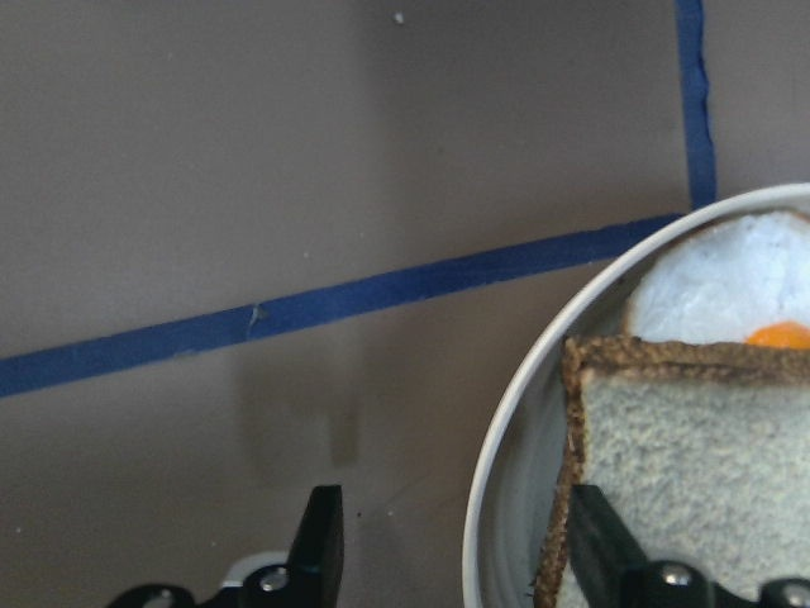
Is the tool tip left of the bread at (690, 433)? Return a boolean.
true

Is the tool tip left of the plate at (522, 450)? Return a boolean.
true

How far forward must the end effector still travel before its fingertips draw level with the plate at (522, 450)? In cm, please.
about 2.2 centimetres

